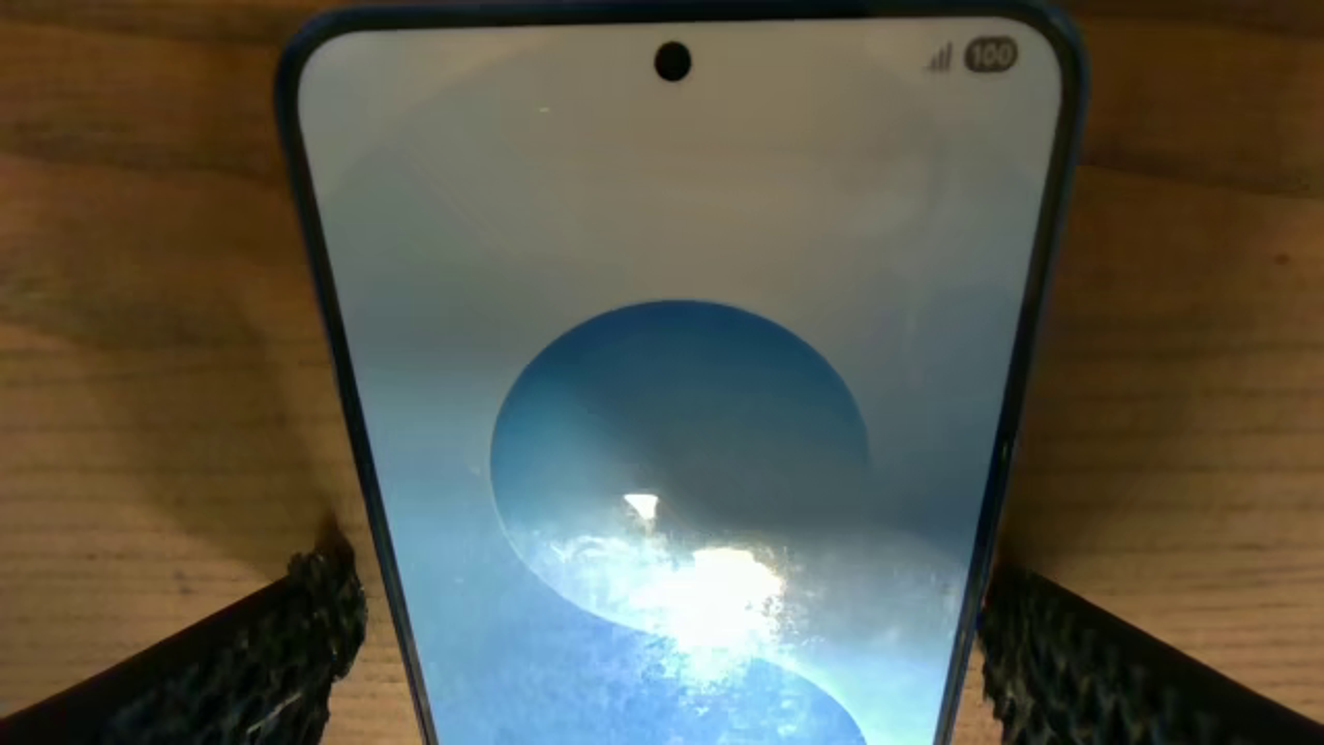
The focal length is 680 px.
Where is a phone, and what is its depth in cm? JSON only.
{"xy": [683, 216], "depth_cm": 6.5}
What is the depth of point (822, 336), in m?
0.070
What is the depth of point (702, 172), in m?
0.064
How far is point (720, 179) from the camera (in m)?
0.064
